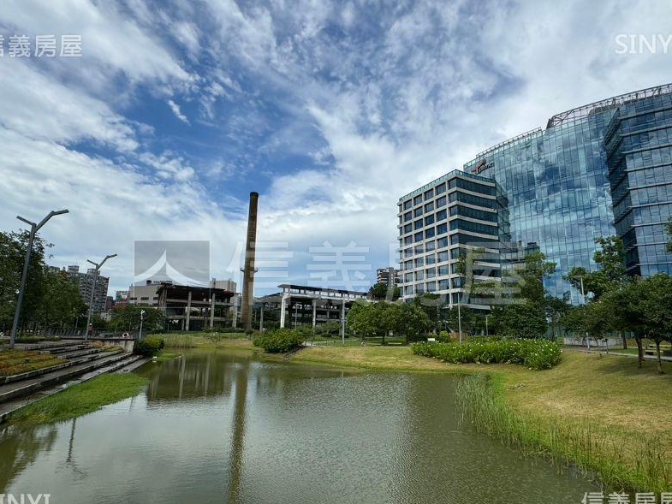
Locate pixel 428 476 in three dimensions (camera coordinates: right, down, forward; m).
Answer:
(2.59, 6.36, 10.43)

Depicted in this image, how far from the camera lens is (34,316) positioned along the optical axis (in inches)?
1900

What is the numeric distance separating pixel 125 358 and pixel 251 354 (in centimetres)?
2057

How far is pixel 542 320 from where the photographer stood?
147 ft

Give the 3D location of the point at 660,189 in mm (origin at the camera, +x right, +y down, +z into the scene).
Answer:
(55555, -10352, 67203)

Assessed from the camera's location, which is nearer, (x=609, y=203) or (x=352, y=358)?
(x=352, y=358)

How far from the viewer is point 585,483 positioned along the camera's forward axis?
33.1ft

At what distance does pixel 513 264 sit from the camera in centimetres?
7759

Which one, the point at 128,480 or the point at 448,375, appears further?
the point at 448,375

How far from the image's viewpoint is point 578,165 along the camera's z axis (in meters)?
79.6

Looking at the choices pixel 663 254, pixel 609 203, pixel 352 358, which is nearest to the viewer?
pixel 352 358

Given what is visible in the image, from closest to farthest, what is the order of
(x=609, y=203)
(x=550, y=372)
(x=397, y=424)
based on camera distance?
(x=397, y=424)
(x=550, y=372)
(x=609, y=203)

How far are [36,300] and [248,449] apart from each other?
1434 inches

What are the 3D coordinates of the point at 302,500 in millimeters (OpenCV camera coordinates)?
(-793, 5881, 8650)

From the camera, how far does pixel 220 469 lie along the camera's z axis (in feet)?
34.0

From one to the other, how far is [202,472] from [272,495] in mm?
2430

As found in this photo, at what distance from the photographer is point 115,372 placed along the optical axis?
2949 cm

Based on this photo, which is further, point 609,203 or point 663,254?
point 609,203

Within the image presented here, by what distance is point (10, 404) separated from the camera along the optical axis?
1553 cm

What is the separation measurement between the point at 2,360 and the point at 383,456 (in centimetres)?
2128

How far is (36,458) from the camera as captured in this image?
34.4 ft

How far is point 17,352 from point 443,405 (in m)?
26.7

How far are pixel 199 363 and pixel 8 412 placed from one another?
28.4m
